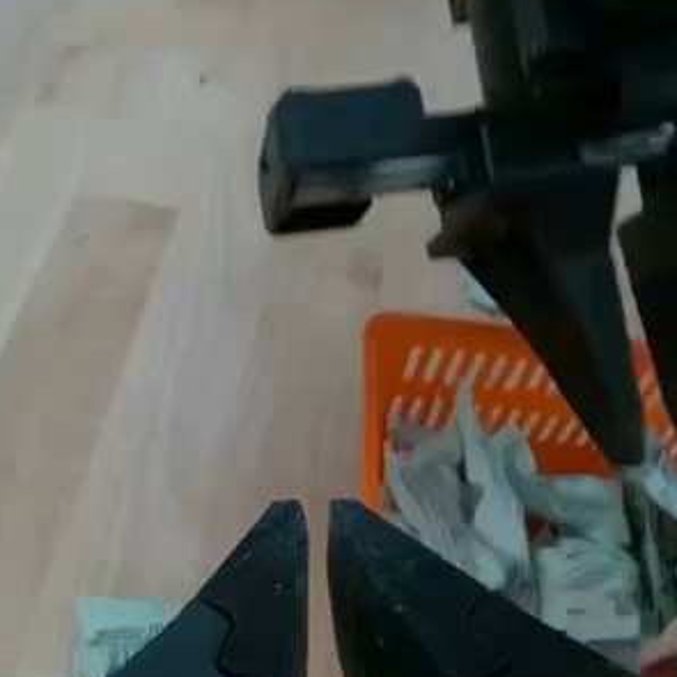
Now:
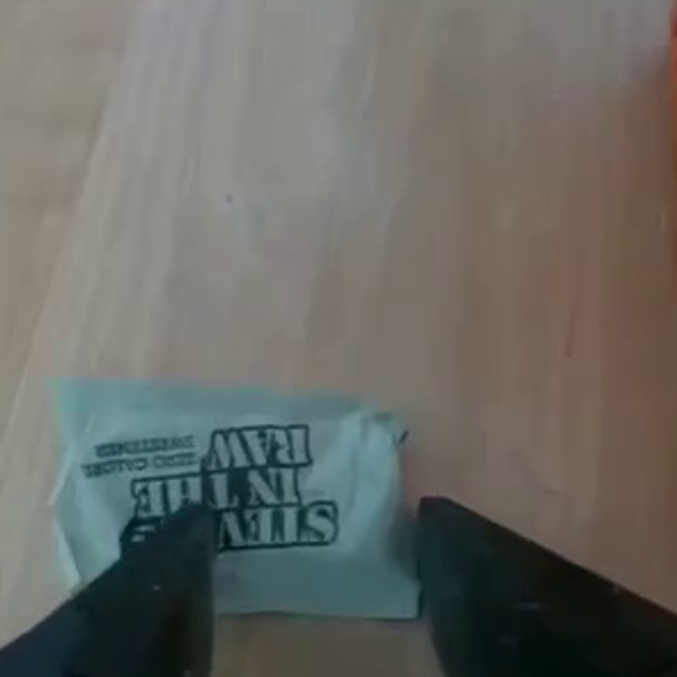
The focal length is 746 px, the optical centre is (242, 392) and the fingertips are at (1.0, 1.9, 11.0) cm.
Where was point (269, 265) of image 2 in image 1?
[177, 539]
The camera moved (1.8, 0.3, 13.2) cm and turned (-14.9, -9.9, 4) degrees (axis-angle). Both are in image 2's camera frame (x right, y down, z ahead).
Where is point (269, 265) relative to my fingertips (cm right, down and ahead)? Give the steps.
Match in image 1: (177, 539)
Lens distortion: small
Corrected for the turn = (177, 539) rotated by (14.9, 9.9, -4) degrees = (310, 342)
Disparity in y = 342 - 265 = 77 px
Pixels from centre = 342 - 392 = -50 px
Depth = (focal length * move down - pixels from centre * move ahead) / disparity = (746 * 0.3 - (-50) * 13.2) / 77 = (223.8 - (-660)) / 77 = 883.8 / 77 = 11.5 cm
Right of the camera = (x - centre x) * depth / focal length = (269 - 242) * 11.5 / 746 = 0.4 cm
Down from the camera = (y - centre y) * depth / focal length = (265 - 392) * 11.5 / 746 = -2.0 cm
Offset = (right, down, depth) - fingertips = (0.4, -2.0, 11.5) - (1.0, 1.9, 11.0) = (-0.6, -3.9, 0.5) cm
Between the fingers? no
